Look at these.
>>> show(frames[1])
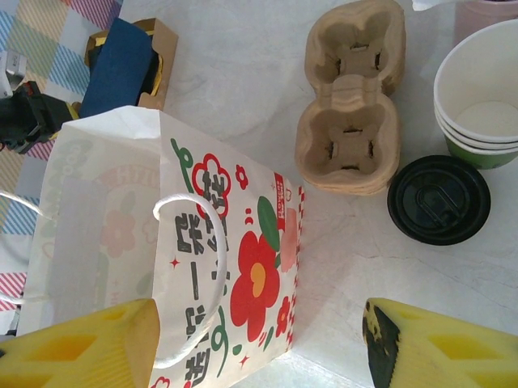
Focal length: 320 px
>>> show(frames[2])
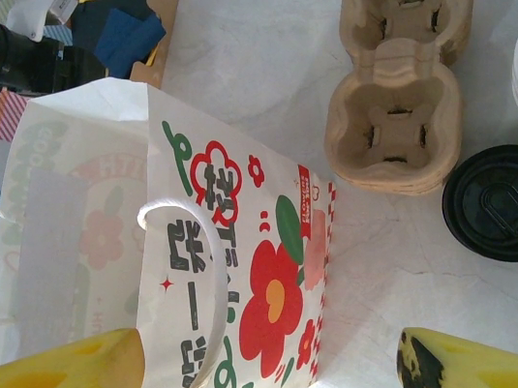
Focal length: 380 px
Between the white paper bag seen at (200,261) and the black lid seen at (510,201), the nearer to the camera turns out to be the white paper bag.
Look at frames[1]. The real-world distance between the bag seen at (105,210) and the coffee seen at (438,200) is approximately 33.4 cm.
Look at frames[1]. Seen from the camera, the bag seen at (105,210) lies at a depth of 30.1 cm.
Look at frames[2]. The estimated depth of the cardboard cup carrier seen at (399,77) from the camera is 31.6 cm.
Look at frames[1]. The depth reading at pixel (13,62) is 44.4 cm.
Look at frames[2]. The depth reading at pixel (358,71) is 33.4 cm.
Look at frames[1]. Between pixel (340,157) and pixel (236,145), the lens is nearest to pixel (340,157).
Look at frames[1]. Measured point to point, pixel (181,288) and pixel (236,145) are 33.5 cm apart.
